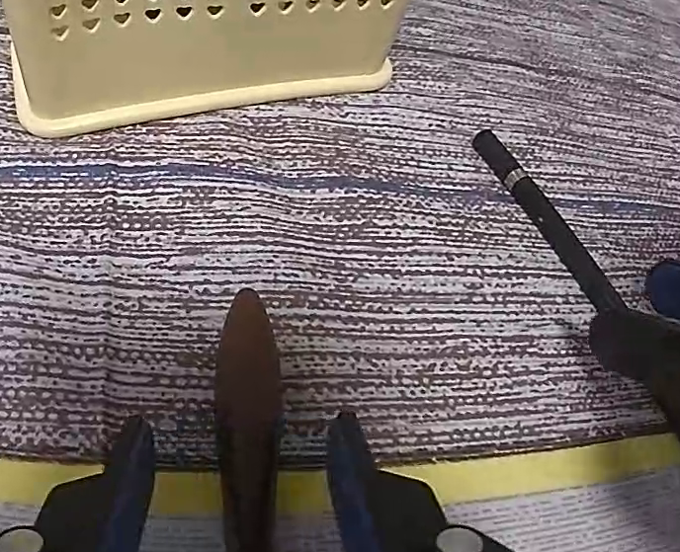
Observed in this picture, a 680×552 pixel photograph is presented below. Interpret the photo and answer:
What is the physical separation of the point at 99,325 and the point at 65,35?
0.262 feet

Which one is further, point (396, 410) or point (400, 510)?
point (396, 410)

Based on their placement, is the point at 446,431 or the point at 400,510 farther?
the point at 446,431

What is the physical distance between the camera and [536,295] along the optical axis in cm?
17.9

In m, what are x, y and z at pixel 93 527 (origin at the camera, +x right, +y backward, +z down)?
(-0.035, -0.078, 0.037)

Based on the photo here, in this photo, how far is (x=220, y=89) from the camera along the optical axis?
0.186 metres

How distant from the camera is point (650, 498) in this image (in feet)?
0.498

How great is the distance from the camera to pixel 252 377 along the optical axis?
0.133 metres

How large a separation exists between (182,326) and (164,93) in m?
0.078

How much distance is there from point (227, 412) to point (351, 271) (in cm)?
5.7

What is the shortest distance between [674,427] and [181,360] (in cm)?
15.0

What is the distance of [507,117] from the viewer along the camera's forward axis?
0.731ft

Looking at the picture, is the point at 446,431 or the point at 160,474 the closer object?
the point at 160,474

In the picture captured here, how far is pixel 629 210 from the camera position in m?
0.213

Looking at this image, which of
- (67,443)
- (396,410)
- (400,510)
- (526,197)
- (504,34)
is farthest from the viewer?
(504,34)

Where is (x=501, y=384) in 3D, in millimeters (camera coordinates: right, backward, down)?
(45, -160, 29)

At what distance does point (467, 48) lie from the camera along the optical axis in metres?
0.244

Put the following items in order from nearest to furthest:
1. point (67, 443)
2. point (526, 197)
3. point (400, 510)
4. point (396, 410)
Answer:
point (400, 510) < point (67, 443) < point (396, 410) < point (526, 197)

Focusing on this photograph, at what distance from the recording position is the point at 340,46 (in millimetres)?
192

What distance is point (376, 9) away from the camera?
18.3cm

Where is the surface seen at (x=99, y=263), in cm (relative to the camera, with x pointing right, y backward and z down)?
(-6.2, -14.9, -0.3)

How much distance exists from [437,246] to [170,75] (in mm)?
96
